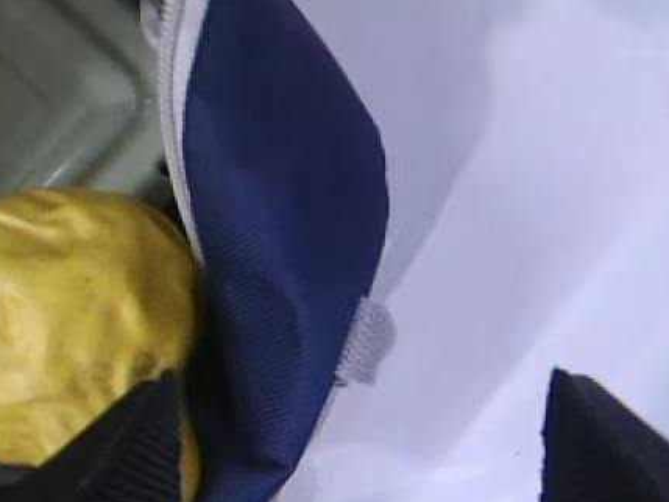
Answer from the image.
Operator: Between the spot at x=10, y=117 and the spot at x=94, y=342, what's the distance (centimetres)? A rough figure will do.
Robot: 10 cm
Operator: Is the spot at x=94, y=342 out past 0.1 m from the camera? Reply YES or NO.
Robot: YES
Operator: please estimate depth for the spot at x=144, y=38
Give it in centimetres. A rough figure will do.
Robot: 25 cm
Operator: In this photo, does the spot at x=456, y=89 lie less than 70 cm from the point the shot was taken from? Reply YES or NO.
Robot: YES
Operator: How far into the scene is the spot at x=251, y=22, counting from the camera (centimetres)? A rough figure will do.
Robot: 17 cm
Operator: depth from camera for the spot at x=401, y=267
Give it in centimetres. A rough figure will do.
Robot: 29 cm
